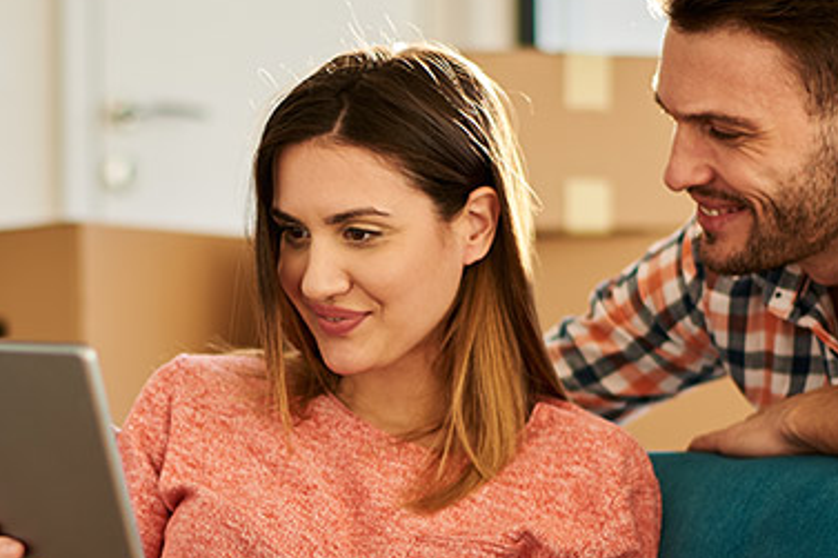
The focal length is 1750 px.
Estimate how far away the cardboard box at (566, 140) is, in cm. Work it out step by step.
Edges: (471, 55), (683, 219)
Physical size ≈ 36.2 cm
Size in the image = sqrt((683 - 471)^2 + (219 - 55)^2) = 268 px
Distance = focal length * physical size / size in the image = 1750 * 36.2 / 268 = 236.4 cm
